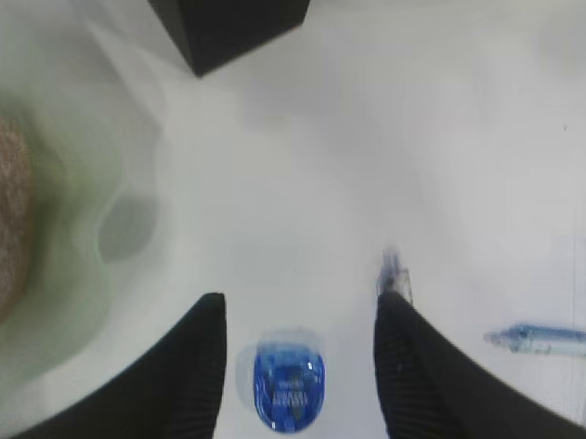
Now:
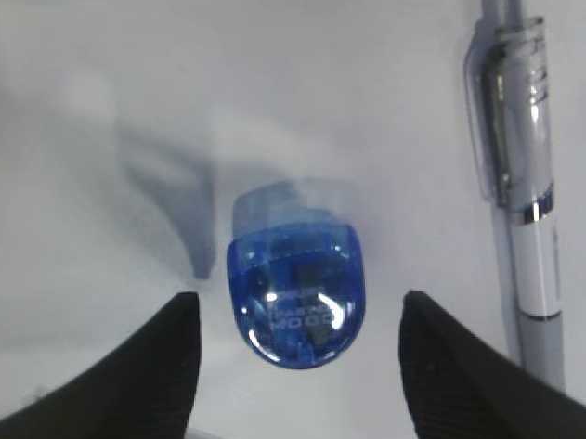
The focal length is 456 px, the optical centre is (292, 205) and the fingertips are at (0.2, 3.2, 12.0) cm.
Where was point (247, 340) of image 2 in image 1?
[258, 410]
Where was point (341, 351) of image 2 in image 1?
[308, 425]
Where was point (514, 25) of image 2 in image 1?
[397, 271]
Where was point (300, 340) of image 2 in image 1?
[288, 414]
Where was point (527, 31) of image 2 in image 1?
[401, 274]
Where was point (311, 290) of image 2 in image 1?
[296, 383]
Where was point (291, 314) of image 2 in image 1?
[284, 395]
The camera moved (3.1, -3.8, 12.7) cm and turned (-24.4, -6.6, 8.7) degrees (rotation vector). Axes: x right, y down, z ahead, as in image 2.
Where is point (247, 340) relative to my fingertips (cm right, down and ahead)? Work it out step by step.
Match in image 1: (258, 410)
Lens distortion: small
Corrected for the turn = (258, 410) rotated by (24.4, 6.6, -8.7) degrees = (326, 203)
Parallax in y = 203 - 340 = -137 px
Pixels from centre = 203 - 205 = -2 px
Depth = (focal length * move down - pixels from centre * move ahead) / parallax = (456 * (-3.8) - (-2) * 12.7) / (-137) = (-1732.8 - (-25.4)) / (-137) = -1707.4 / (-137) = 12.5 cm
Right of the camera = (x - centre x) * depth / focal length = (247 - 292) * 12.5 / 456 = -1.2 cm
Down from the camera = (y - centre y) * depth / focal length = (340 - 205) * 12.5 / 456 = 3.7 cm
Offset = (right, down, depth) - fingertips = (-1.2, 3.7, 12.5) - (0.2, 3.2, 12.0) = (-1.4, 0.5, 0.5) cm
If I closed now, would that point be between the fingertips? yes
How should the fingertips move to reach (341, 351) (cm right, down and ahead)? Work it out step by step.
Match in image 1: (308, 425)
Lens distortion: small
Corrected for the turn = (308, 425) rotated by (24.4, 6.6, -8.7) degrees = (374, 209)
Parallax in y = 209 - 351 = -142 px
Pixels from centre = 209 - 205 = 4 px
Depth = (focal length * move down - pixels from centre * move ahead) / parallax = (456 * (-3.8) - 4 * 12.7) / (-142) = (-1732.8 - 50.8) / (-142) = -1783.6 / (-142) = 12.6 cm
Right of the camera = (x - centre x) * depth / focal length = (341 - 292) * 12.6 / 456 = 1.4 cm
Down from the camera = (y - centre y) * depth / focal length = (351 - 205) * 12.6 / 456 = 4.0 cm
Offset = (right, down, depth) - fingertips = (1.4, 4.0, 12.6) - (0.2, 3.2, 12.0) = (1.2, 0.8, 0.6) cm
If I closed now, would that point be between the fingertips? yes
